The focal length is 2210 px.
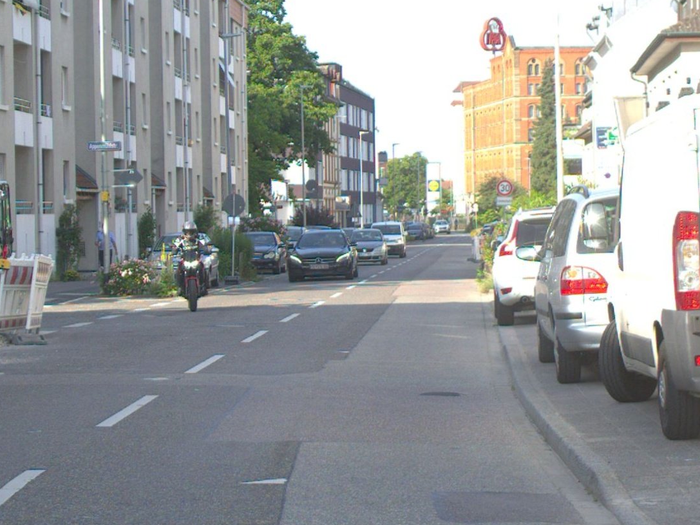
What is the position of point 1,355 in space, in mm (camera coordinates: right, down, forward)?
(-4001, 1055, 25198)

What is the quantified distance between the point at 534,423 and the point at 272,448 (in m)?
2.91

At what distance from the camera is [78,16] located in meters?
63.7

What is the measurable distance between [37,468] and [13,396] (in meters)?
5.82

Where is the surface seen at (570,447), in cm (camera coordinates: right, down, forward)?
(152, 127, 1533)

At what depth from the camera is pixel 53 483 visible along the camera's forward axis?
41.6ft

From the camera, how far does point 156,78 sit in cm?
7896

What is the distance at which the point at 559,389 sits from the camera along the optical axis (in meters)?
19.1

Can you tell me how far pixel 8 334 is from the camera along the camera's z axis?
92.5 ft

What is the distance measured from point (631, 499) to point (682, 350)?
7.98ft

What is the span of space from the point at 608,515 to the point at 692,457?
186 cm

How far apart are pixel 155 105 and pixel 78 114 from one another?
49.8ft

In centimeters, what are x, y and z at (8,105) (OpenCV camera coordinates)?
(-847, -386, 5453)

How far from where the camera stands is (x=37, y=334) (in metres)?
28.1

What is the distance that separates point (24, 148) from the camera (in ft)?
185

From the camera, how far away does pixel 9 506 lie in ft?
38.3

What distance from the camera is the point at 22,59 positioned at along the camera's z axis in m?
56.7

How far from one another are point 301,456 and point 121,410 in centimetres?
373
